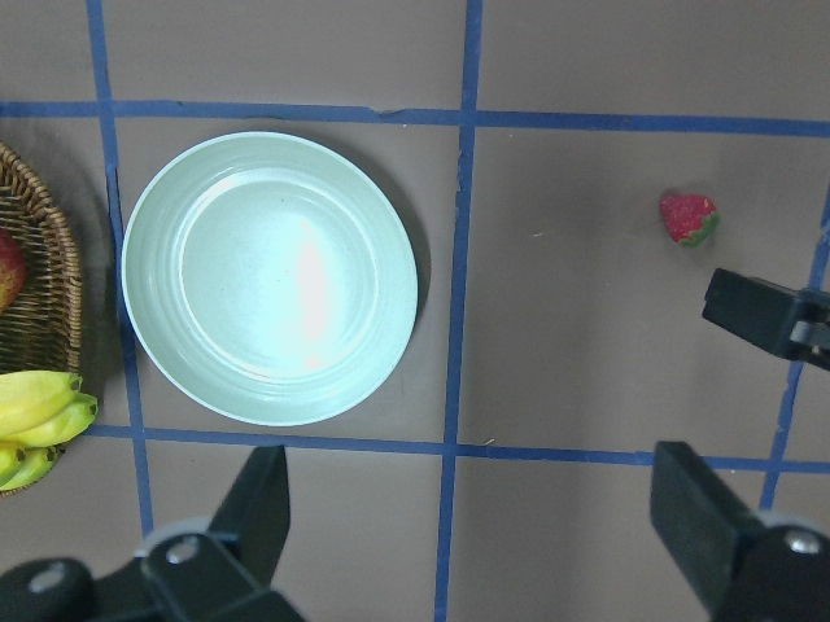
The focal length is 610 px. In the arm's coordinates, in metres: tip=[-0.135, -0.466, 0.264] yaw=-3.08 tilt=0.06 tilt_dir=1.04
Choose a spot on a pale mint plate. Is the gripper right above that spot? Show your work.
Pale mint plate: at (269, 281)
Spot straight below the gripper: (463, 268)
Offset right in the picture ≈ -0.134 m
Offset up in the picture ≈ -0.007 m
Picture right, in the arm's axes = (cos(yaw), sin(yaw)) = (cos(-3.08), sin(-3.08)) = (-0.998, -0.062)
Picture up, in the arm's axes = (-sin(yaw), cos(yaw)) = (0.062, -0.998)
Move = offset right * picture right + offset up * picture up = -0.134 * (-0.998, -0.062) + (-0.007) * (0.062, -0.998) = (0.133, 0.015) m
Target = tip + move = (-0.135, -0.466) + (0.133, 0.015) = (-0.002, -0.451) m
Distance to move = sqrt(0.133^2 + 0.015^2) = 0.134 m
Lined up (within 0.02 m)? 0.134 >= 0.02, so no
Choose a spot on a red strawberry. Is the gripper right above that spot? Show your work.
Red strawberry: at (690, 214)
Spot straight below the gripper: (463, 268)
Offset right in the picture ≈ 0.138 m
Offset up in the picture ≈ 0.038 m
Picture right, in the arm's axes = (cos(yaw), sin(yaw)) = (cos(-3.08), sin(-3.08)) = (-0.998, -0.062)
Picture up, in the arm's axes = (-sin(yaw), cos(yaw)) = (0.062, -0.998)
Move = offset right * picture right + offset up * picture up = 0.138 * (-0.998, -0.062) + 0.038 * (0.062, -0.998) = (-0.135, -0.046) m
Target = tip + move = (-0.135, -0.466) + (-0.135, -0.046) = (-0.270, -0.512) m
Distance to move = sqrt((-0.135)^2 + (-0.046)^2) = 0.143 m
Lined up (within 0.02 m)? 0.143 >= 0.02, so no
